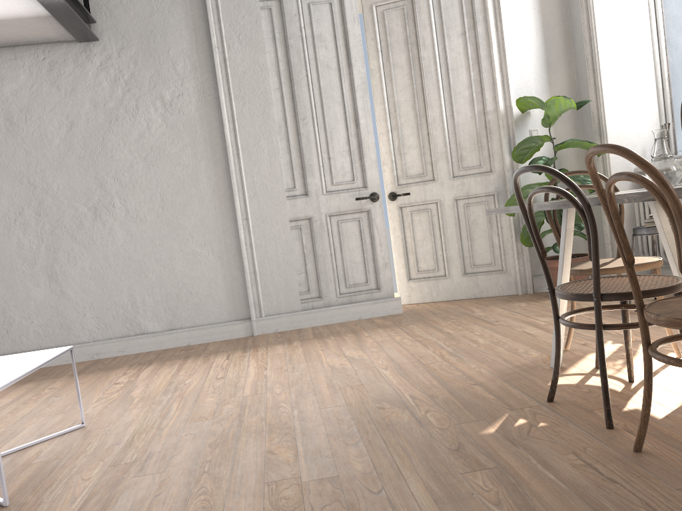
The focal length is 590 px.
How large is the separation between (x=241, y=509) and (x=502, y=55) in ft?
14.2

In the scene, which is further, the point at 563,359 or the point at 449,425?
the point at 563,359

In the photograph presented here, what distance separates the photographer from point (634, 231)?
3855mm

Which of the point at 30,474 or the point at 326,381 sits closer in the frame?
the point at 30,474

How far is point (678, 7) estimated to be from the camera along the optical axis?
175 inches

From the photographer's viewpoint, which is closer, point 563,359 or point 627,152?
point 627,152

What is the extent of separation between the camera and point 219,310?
4.76 metres

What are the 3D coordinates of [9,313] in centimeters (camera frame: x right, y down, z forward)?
(-257, 41, 458)

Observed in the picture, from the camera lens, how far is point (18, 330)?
4.59m

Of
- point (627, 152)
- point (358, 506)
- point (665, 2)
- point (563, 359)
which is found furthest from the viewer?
point (665, 2)

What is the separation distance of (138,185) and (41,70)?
1123mm

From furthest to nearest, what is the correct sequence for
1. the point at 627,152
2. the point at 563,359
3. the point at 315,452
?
the point at 563,359 > the point at 315,452 > the point at 627,152

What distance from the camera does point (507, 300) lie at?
4.86m

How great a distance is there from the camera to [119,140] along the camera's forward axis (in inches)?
182

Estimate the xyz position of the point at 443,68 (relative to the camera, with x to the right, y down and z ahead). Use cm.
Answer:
(89, -166, 508)

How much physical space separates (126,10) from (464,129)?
289 cm

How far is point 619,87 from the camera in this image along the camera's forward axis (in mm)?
4695

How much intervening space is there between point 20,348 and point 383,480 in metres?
3.82

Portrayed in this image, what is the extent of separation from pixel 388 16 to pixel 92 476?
440cm

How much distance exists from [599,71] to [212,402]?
3887 mm

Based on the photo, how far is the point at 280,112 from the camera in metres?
4.79

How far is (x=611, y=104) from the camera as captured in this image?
4695 mm

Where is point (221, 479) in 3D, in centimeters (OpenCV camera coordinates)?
(-40, 74, 199)
